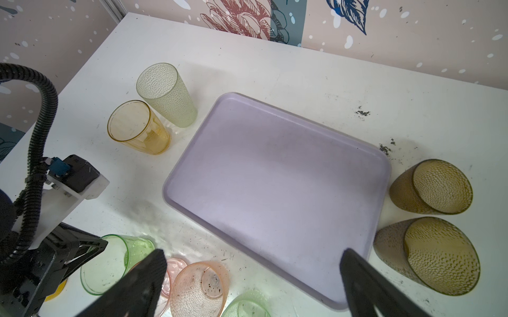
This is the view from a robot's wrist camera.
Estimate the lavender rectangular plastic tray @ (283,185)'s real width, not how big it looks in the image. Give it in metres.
0.276 metres
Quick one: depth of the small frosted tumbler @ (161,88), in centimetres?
37.0 centimetres
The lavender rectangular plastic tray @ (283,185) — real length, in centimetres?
38.9 centimetres
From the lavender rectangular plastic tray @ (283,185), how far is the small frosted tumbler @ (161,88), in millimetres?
310 millimetres
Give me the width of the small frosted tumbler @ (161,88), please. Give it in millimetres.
70 millimetres
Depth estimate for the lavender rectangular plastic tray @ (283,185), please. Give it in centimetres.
34.5 centimetres
